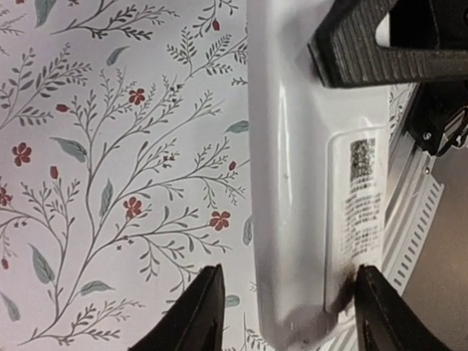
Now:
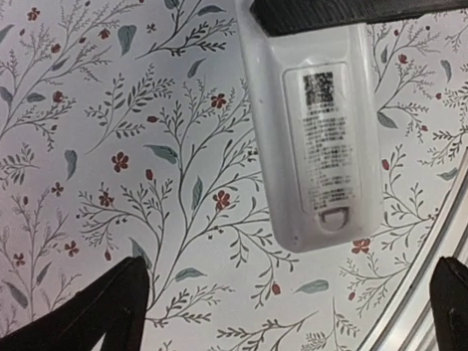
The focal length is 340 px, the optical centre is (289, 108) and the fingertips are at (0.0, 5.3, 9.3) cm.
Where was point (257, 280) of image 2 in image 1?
[168, 295]
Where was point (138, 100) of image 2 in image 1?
[48, 84]
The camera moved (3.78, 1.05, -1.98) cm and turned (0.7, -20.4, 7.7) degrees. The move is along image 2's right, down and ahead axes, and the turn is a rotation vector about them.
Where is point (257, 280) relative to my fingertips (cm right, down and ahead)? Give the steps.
Same point in image 1: (168, 295)
Lens distortion: too large to triangulate
Estimated depth ≈ 26.4 cm
Right of the camera ≈ -2.7 cm
Down from the camera ≈ 14.7 cm
From the fingertips = (right, down, depth) − fingertips = (-2.7, 14.7, 26.4) − (0.0, 5.3, 9.3) = (-2.7, 9.4, 17.1) cm
Between the fingers? no
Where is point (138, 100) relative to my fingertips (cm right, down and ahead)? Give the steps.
Same point in image 1: (48, 84)
Lens distortion: too large to triangulate
Estimated depth ≈ 28.9 cm
Right of the camera ≈ -13.7 cm
Down from the camera ≈ -0.7 cm
From the fingertips = (right, down, depth) − fingertips = (-13.7, -0.7, 28.9) − (0.0, 5.3, 9.3) = (-13.7, -6.0, 19.6) cm
Between the fingers? no
